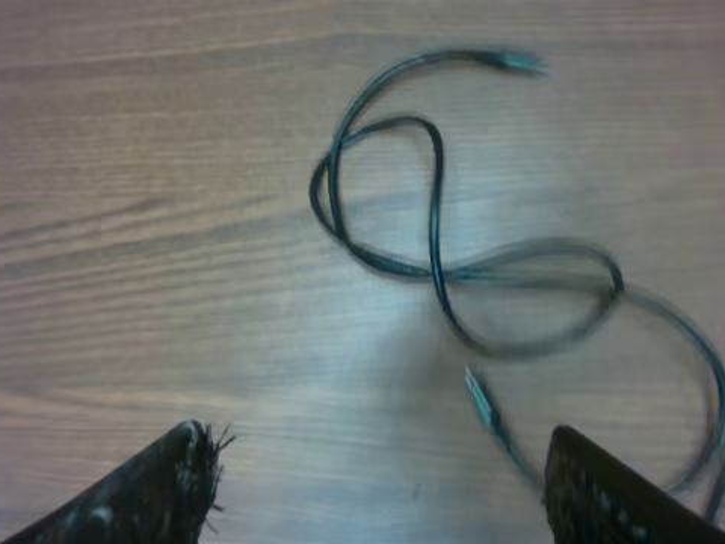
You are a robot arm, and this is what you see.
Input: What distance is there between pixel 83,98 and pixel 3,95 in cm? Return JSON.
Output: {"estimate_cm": 5.7}
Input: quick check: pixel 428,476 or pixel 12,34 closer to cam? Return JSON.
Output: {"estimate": "pixel 428,476"}
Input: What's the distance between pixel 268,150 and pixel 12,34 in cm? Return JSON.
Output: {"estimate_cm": 19.8}
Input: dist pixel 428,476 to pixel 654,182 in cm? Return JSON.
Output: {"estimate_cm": 21.3}
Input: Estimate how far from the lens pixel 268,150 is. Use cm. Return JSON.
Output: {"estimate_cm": 30.6}
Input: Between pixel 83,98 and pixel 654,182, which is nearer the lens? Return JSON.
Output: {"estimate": "pixel 654,182"}
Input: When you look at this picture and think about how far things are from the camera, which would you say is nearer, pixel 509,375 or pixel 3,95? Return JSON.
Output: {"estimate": "pixel 509,375"}
